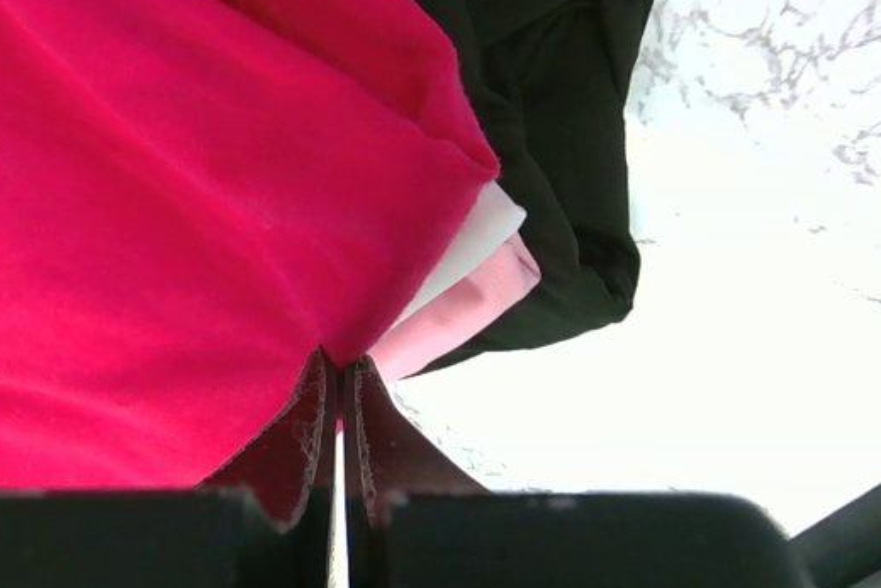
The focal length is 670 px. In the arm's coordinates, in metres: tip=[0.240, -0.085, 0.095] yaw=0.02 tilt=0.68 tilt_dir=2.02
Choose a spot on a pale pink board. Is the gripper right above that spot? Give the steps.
Pale pink board: at (465, 311)
Where the gripper would land: (423, 274)
Offset right in the picture ≈ 0.023 m
Offset up in the picture ≈ 0.007 m (measured in the arm's xy plane; from this camera angle, the point appears below the landing spot)
Picture right, in the arm's axes = (cos(yaw), sin(yaw)) = (cos(0.02), sin(0.02)) = (1.000, 0.020)
Picture up, in the arm's axes = (-sin(yaw), cos(yaw)) = (-0.020, 1.000)
Move = offset right × picture right + offset up × picture up = 0.023 × (1.000, 0.020) + 0.007 × (-0.020, 1.000) = (0.023, 0.007) m
Goal = tip + move = (0.240, -0.085) + (0.023, 0.007) = (0.263, -0.078) m
Length of the move = √(0.023² + 0.007²) = 0.024 m
Lined up (within 0.02 m)? 0.024 ≥ 0.02, so no
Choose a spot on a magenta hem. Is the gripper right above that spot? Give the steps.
Magenta hem: at (343, 342)
Where the gripper would land: (423, 274)
Offset right in the picture ≈ -0.002 m
Offset up in the picture ≈ 0.004 m
Picture right, in the arm's axes = (cos(yaw), sin(yaw)) = (cos(0.02), sin(0.02)) = (1.000, 0.020)
Picture up, in the arm's axes = (-sin(yaw), cos(yaw)) = (-0.020, 1.000)
Move = offset right × picture right + offset up × picture up = -0.002 × (1.000, 0.020) + 0.004 × (-0.020, 1.000) = (-0.002, 0.004) m
Goal = tip + move = (0.240, -0.085) + (-0.002, 0.004) = (0.238, -0.081) m
Length of the move = √((-0.002)² + 0.004²) = 0.004 m
Lined up (within 0.02 m)? 0.004 < 0.02, so yes
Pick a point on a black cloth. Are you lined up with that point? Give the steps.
Black cloth: at (542, 70)
Where the gripper would land: (423, 274)
Offset right in the picture ≈ 0.035 m
Offset up in the picture ≈ 0.066 m
Picture right, in the arm's axes = (cos(yaw), sin(yaw)) = (cos(0.02), sin(0.02)) = (1.000, 0.020)
Picture up, in the arm's axes = (-sin(yaw), cos(yaw)) = (-0.020, 1.000)
Move = offset right × picture right + offset up × picture up = 0.035 × (1.000, 0.020) + 0.066 × (-0.020, 1.000) = (0.034, 0.067) m
Goal = tip + move = (0.240, -0.085) + (0.034, 0.067) = (0.274, -0.018) m
Length of the move = √(0.034² + 0.067²) = 0.075 m
Lined up (within 0.02 m)? 0.075 ≥ 0.02, so no
